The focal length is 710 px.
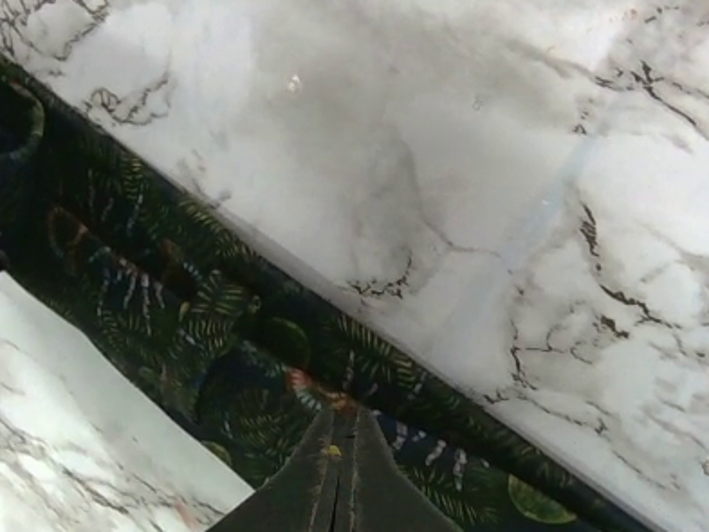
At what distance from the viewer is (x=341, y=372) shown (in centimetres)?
17.4

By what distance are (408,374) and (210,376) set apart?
51mm

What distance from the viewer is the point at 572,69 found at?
13.8 centimetres

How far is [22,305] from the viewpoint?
23.6 centimetres

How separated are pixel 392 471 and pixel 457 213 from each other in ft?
0.222

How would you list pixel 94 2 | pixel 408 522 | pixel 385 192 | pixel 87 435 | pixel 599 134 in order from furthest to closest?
pixel 87 435 → pixel 94 2 → pixel 385 192 → pixel 599 134 → pixel 408 522

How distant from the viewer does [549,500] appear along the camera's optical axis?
0.157m

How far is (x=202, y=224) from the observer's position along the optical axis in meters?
0.185

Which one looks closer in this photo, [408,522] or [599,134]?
[408,522]

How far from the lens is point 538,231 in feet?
0.488

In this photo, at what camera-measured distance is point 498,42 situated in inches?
5.62

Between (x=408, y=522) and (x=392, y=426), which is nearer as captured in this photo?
(x=408, y=522)

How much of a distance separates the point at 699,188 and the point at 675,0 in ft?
0.110

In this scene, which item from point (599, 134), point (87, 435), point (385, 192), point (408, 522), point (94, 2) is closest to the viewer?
point (408, 522)

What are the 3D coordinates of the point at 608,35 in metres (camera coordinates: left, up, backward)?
(-0.047, 0.042, -0.133)

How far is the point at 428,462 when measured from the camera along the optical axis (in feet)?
0.538

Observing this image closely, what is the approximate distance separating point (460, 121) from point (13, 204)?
0.120 m

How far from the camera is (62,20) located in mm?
194

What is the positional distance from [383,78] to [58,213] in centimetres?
10.4

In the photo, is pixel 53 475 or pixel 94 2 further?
pixel 53 475

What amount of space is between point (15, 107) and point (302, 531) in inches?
6.06

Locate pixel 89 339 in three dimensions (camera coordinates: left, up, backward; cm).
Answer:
(7.8, -2.2, -20.9)

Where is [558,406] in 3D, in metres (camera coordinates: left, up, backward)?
(-0.046, -0.032, -0.157)
